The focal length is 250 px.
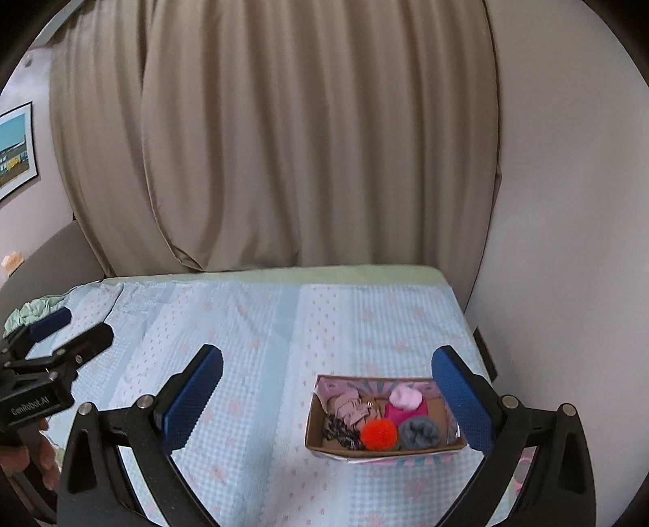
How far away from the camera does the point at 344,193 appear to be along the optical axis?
0.787 metres

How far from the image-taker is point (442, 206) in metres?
0.747

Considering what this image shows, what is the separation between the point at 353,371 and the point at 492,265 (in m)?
0.615

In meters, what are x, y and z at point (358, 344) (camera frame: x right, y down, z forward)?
(0.092, 0.198, 0.671)

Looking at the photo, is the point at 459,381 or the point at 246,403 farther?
the point at 246,403

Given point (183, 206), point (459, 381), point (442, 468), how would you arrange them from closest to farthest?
point (459, 381) < point (442, 468) < point (183, 206)

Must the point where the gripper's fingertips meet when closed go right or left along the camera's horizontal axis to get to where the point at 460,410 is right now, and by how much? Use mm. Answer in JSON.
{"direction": "right", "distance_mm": 51}

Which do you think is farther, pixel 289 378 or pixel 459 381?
pixel 289 378

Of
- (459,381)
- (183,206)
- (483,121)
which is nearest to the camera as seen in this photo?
(459,381)

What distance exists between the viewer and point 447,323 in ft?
2.260

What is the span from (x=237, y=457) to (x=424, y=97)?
1.035m

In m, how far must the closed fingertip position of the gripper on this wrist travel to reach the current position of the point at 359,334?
0.593

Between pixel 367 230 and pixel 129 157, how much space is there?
964mm

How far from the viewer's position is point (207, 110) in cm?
58.5

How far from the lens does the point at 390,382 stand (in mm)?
475

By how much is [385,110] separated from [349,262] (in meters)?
0.582

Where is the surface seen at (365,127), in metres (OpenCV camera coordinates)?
(0.113, -0.416, 0.619)

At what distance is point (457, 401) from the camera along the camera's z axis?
0.079 metres

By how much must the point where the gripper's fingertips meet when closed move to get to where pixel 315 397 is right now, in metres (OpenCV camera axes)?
(-0.022, 0.214, 0.329)

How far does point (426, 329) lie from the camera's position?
68.3cm

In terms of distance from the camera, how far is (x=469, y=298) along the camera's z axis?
929mm

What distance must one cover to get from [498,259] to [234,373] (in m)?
0.913

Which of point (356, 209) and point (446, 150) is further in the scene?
point (356, 209)

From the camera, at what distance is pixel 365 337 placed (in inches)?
27.08

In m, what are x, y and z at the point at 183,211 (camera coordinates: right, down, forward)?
(-0.530, -0.232, 0.803)

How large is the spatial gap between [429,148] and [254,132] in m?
0.536

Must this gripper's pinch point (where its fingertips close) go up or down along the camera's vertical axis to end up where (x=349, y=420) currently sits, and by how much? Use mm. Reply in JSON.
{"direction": "down", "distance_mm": 258}
